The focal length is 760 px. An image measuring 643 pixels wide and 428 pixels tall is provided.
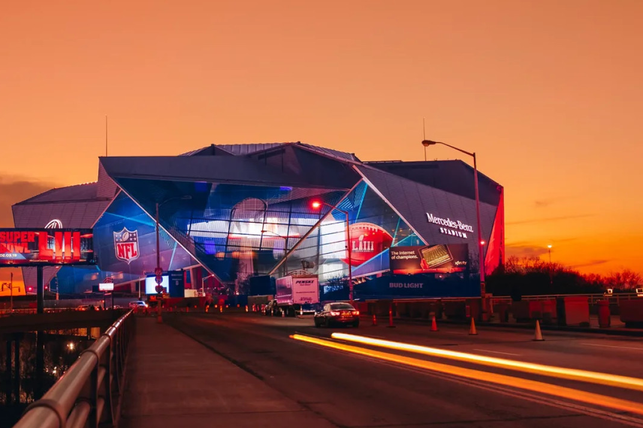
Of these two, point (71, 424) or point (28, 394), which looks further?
point (28, 394)

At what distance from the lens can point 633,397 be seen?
1263 centimetres

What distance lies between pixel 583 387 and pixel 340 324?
1106 inches

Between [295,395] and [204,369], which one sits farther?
[204,369]

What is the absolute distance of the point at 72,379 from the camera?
416cm

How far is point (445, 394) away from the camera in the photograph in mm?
13683

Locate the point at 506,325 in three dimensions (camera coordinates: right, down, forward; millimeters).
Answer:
(9090, 5504, 37637)

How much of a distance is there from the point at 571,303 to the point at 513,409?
2459cm

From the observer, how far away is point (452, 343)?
84.4 feet

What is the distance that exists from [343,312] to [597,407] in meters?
29.5

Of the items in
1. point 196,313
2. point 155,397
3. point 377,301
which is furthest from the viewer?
point 196,313

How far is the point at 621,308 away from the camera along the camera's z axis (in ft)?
105

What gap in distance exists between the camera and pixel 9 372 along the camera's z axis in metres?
68.2

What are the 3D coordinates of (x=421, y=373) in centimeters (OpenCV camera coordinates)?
(221, 354, 1695)

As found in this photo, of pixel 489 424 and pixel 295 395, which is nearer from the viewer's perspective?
pixel 489 424

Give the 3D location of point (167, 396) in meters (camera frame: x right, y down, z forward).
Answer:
(-2.86, 3.39, 14.18)

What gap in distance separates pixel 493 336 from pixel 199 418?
20.0 meters

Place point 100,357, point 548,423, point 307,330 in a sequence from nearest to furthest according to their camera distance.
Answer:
point 100,357 < point 548,423 < point 307,330

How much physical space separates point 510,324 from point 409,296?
39519 mm

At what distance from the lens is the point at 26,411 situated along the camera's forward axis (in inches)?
117

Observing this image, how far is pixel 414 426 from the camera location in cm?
1060

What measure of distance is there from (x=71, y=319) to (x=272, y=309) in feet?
56.4

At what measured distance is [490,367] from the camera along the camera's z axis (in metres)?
17.8
